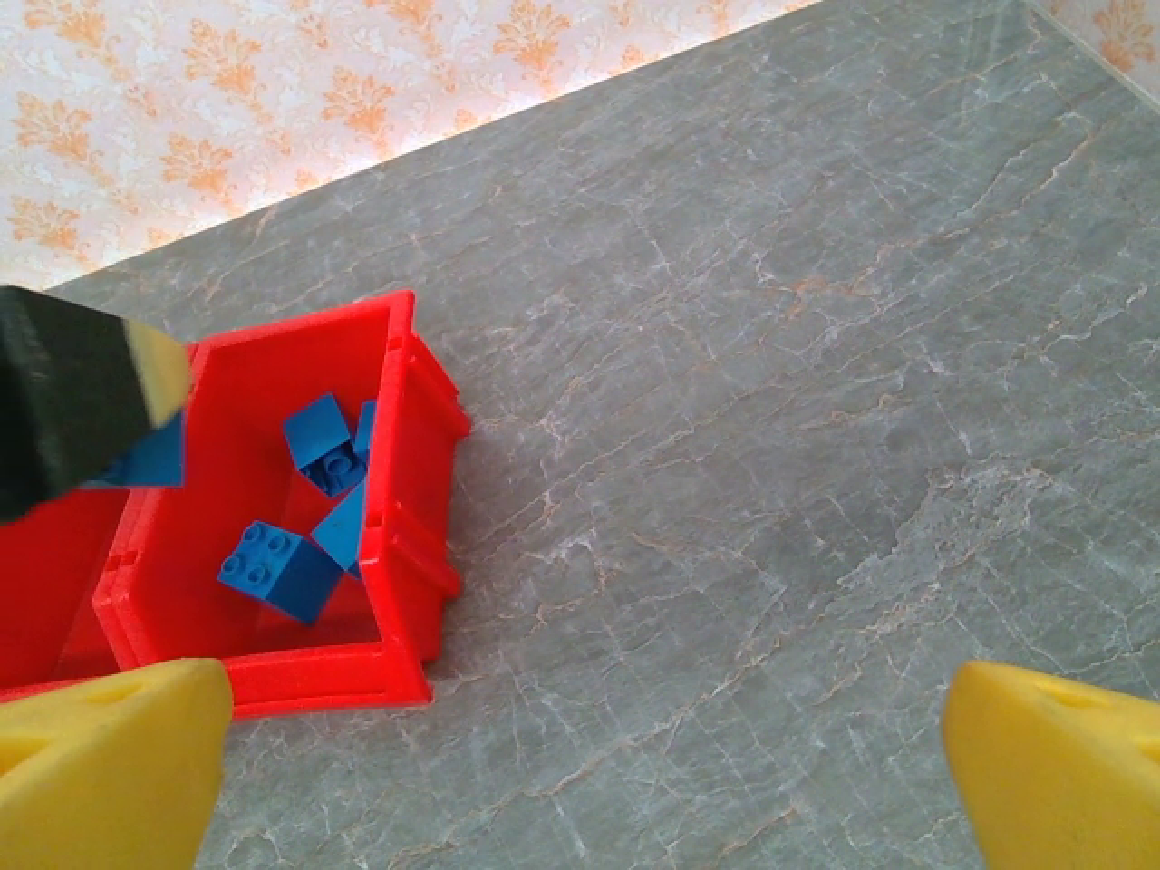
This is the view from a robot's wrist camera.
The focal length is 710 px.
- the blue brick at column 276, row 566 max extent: 1.9 inches
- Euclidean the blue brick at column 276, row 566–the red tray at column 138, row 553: 2.1 inches
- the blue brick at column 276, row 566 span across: 1.3 inches
